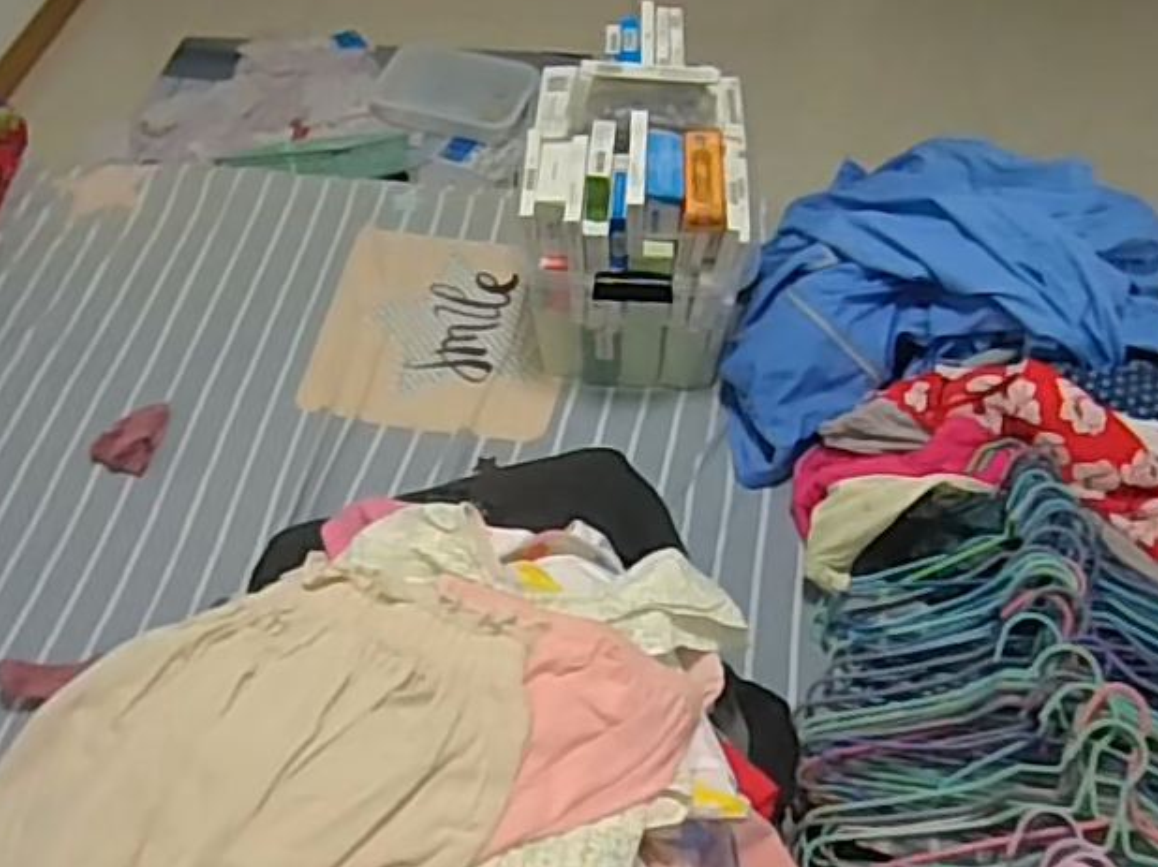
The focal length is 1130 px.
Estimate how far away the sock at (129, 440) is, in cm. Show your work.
Edge pixels: (155, 403), (119, 474)
Real size ≈ 9.5 cm
Apparent size = √((155 − 119)² + (474 − 403)²) = 80 px
Distance from the camera = focal length × real size ÷ apparent size = 1130 × 9.5 ÷ 80 = 134.2 cm
